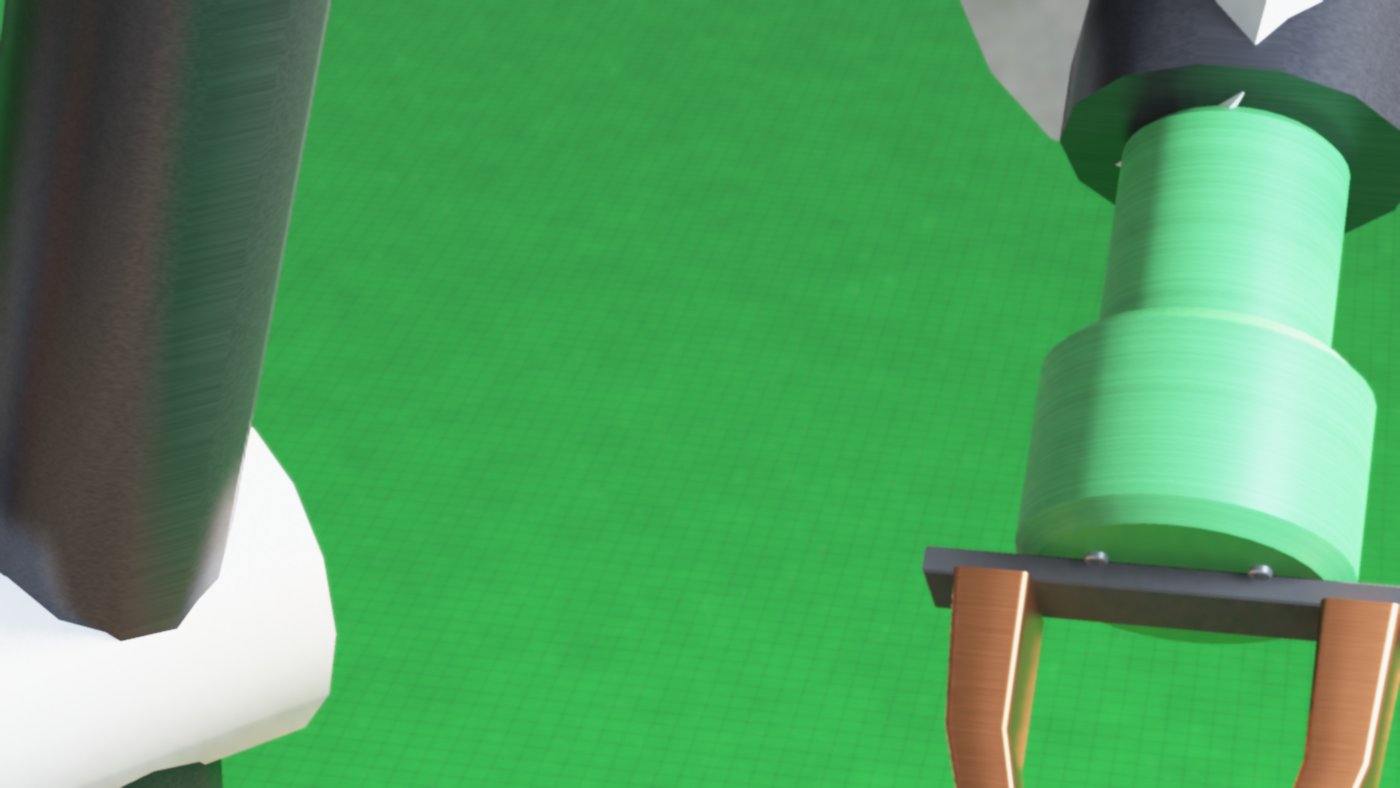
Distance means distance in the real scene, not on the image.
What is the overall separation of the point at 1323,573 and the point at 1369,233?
2.658 meters

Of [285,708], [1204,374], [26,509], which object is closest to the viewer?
[1204,374]

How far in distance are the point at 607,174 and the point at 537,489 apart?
0.671 meters

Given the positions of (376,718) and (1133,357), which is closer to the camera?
(1133,357)

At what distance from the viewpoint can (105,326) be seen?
890mm

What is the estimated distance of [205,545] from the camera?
0.966m

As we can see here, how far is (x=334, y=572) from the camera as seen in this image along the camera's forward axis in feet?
8.877

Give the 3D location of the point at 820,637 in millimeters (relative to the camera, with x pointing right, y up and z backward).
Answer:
(90, -182, -2623)

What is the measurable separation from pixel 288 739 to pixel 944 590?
5.843 ft

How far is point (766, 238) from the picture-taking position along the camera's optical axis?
329.9 centimetres

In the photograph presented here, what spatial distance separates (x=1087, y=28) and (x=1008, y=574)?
0.131 meters

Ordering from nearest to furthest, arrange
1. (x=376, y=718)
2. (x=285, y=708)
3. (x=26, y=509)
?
(x=26, y=509) < (x=285, y=708) < (x=376, y=718)

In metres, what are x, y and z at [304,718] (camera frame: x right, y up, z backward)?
(-0.116, -0.095, -1.033)

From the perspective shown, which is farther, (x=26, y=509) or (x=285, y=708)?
(x=285, y=708)

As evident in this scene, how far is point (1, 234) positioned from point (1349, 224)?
1.108 feet

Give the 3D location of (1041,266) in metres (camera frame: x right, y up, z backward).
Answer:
(0.316, 0.118, -3.247)

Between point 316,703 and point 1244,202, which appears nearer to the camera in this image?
point 1244,202

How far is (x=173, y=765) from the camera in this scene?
3.304ft

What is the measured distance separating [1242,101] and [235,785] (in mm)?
1758

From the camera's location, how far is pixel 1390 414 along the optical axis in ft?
9.758

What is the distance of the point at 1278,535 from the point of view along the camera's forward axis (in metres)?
0.712

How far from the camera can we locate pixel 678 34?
379.7 cm

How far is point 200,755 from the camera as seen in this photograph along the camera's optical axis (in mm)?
1012
